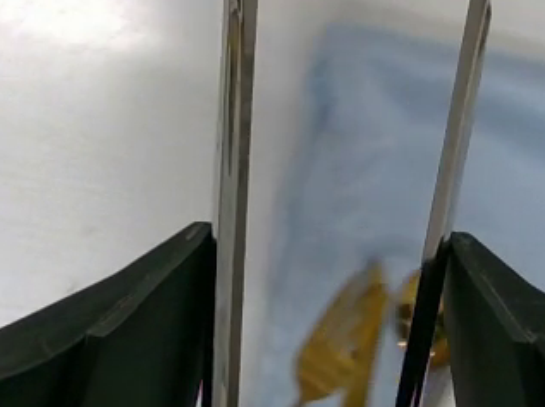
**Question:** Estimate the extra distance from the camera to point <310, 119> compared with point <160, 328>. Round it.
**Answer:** 17 centimetres

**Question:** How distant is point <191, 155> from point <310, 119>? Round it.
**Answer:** 5 centimetres

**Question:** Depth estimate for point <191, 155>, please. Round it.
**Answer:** 28 centimetres

